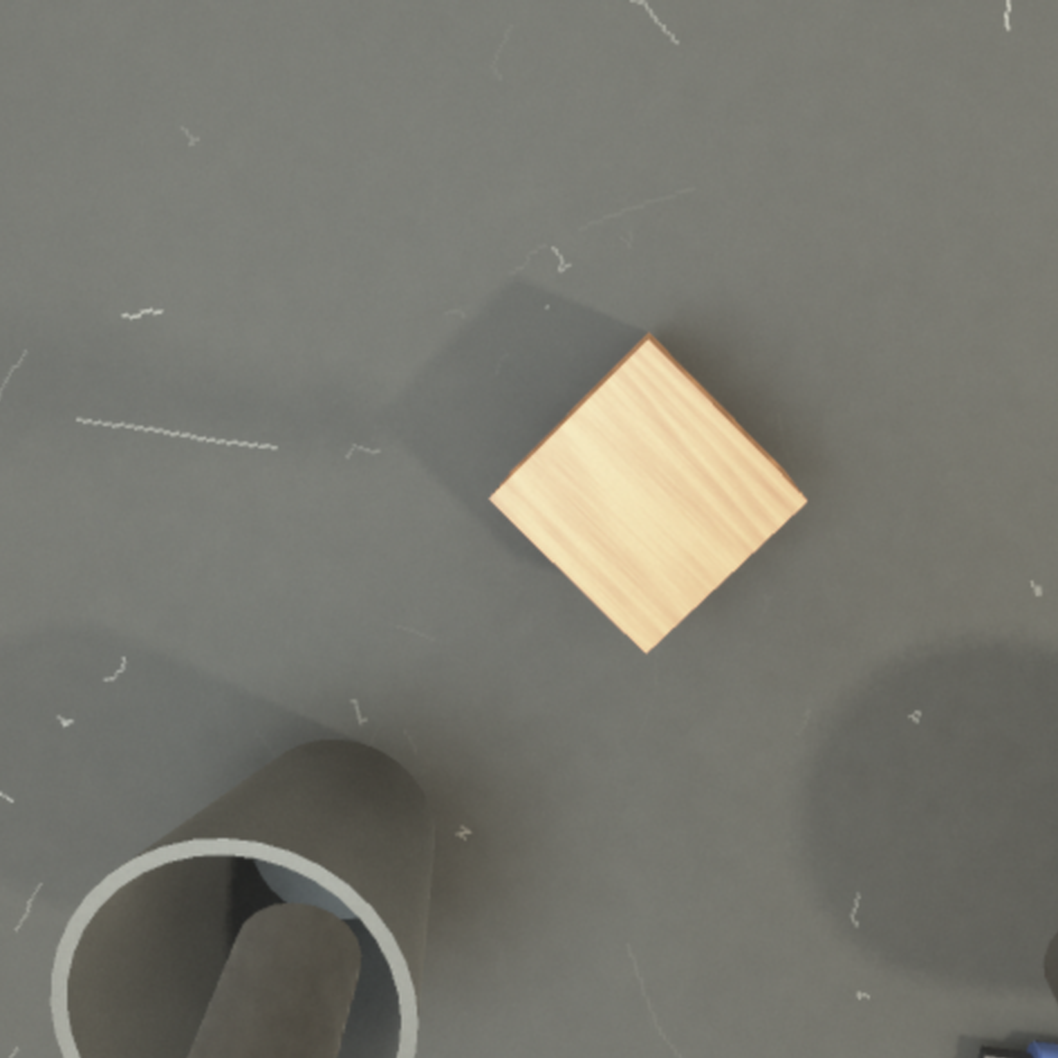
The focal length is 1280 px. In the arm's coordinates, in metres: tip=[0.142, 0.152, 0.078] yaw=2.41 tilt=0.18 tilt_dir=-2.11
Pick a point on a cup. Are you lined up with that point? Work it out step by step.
Cup: pixel (196, 908)
Spot straight below the gripper: (674, 602)
Offset right in the image ≈ -0.104 m
Offset up in the image ≈ -0.061 m
Image right, in the arm's axes = (cos(yaw), sin(yaw)) = (cos(2.41), sin(2.41)) = (-0.744, 0.668)
Image up, in the arm's axes = (-sin(yaw), cos(yaw)) = (-0.668, -0.744)
Move = offset right · image right + offset up · image up = -0.104 · (-0.744, 0.668) + (-0.061) · (-0.668, -0.744) = (0.118, -0.024) m
Goal = tip + move = (0.142, 0.152) + (0.118, -0.024) = (0.260, 0.128) m
Length of the move = √(0.118² + (-0.024)²) = 0.120 m
Lined up (within 0.02 m)? 0.120 ≥ 0.02, so no
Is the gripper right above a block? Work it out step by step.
Block: pixel (648, 494)
Spot straight below the gripper: (674, 602)
Offset right in the image ≈ -0.006 m
Offset up in the image ≈ 0.031 m
Image right, in the arm's axes = (cos(yaw), sin(yaw)) = (cos(2.41), sin(2.41)) = (-0.744, 0.668)
Image up, in the arm's axes = (-sin(yaw), cos(yaw)) = (-0.668, -0.744)
Move = offset right · image right + offset up · image up = -0.006 · (-0.744, 0.668) + 0.031 · (-0.668, -0.744) = (-0.016, -0.027) m
Goal = tip + move = (0.142, 0.152) + (-0.016, -0.027) = (0.126, 0.125) m
Length of the move = √((-0.016)² + (-0.027)²) = 0.031 m
Lined up (within 0.02 m)? 0.031 ≥ 0.02, so no
